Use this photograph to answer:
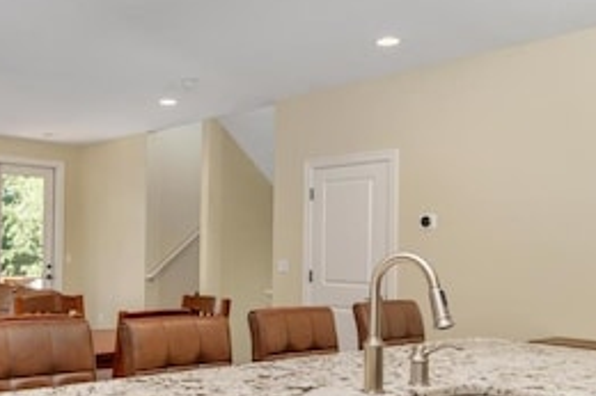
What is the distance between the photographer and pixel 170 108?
257 inches

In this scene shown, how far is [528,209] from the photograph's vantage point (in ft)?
15.7

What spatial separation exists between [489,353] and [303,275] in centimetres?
339

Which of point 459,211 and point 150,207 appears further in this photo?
point 150,207

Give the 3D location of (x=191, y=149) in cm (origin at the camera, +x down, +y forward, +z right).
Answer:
(-58, 832, -134)

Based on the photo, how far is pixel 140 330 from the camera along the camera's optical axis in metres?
2.21

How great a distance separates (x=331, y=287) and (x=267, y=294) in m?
1.81

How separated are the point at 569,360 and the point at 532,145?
98.5 inches

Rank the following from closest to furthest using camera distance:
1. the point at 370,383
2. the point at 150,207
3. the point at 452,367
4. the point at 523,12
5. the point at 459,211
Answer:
the point at 370,383 → the point at 452,367 → the point at 523,12 → the point at 459,211 → the point at 150,207

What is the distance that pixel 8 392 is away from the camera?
5.56 ft

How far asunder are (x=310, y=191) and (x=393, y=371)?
3970 millimetres

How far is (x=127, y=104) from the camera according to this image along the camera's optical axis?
634cm

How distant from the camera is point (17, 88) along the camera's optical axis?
566 cm

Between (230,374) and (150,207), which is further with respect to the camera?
(150,207)

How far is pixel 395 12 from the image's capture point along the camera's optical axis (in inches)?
162

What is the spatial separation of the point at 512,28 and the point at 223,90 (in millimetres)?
2368

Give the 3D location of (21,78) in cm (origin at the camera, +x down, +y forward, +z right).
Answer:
(-97, 538, -226)

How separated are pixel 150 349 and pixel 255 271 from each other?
521 centimetres

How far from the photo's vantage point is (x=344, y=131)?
582cm

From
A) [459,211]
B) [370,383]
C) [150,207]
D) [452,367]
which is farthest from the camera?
[150,207]

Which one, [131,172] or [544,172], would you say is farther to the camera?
[131,172]

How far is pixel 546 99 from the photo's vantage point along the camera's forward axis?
4748 mm

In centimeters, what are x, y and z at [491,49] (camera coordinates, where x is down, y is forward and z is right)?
(-99, 496, 127)
